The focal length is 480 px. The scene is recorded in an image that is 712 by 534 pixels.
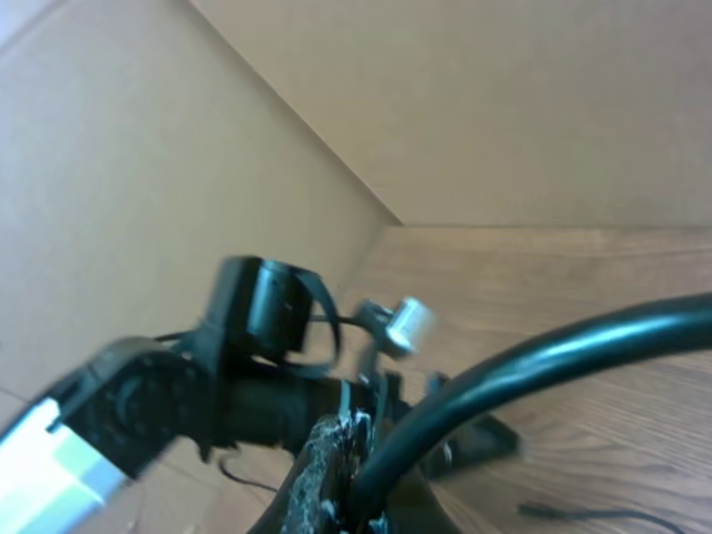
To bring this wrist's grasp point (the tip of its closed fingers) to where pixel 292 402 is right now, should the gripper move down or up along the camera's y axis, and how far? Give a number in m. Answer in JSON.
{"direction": "down", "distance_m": 0.056}

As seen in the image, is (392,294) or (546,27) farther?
(392,294)

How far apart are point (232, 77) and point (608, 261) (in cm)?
69.4

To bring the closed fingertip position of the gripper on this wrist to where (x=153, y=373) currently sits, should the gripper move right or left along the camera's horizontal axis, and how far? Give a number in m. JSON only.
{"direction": "left", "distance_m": 0.119}

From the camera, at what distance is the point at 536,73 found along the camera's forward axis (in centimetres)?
45.8

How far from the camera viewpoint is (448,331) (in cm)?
70.3

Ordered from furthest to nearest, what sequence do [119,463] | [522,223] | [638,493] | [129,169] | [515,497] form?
1. [129,169]
2. [522,223]
3. [515,497]
4. [638,493]
5. [119,463]

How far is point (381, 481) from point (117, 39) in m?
0.902

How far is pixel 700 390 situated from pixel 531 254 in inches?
11.35

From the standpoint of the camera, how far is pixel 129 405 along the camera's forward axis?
0.271 m

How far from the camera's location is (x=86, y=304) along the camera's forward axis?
0.776 m

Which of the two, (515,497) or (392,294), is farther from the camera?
(392,294)

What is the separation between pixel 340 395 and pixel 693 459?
309 millimetres

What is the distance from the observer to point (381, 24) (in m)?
0.521

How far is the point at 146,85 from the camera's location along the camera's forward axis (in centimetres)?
80.4

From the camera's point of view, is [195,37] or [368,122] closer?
[368,122]

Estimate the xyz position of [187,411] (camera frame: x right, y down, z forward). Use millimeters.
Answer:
(-101, 87, 291)

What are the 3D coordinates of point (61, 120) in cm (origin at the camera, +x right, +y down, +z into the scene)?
(-45.3, -22.5, 74.6)

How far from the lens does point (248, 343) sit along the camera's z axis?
0.320 meters

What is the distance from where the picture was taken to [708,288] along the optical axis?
0.468m

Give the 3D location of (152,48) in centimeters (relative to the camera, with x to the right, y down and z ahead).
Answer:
(-33.9, -36.5, 80.4)

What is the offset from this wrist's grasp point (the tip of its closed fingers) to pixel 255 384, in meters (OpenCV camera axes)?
(-0.068, 0.044, 0.227)

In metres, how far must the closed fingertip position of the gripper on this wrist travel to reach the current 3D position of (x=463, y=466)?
0.239

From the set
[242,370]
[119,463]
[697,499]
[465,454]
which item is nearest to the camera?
[119,463]

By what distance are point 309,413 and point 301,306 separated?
72 millimetres

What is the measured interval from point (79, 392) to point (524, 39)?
446 mm

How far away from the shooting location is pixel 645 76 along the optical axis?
1.298 feet
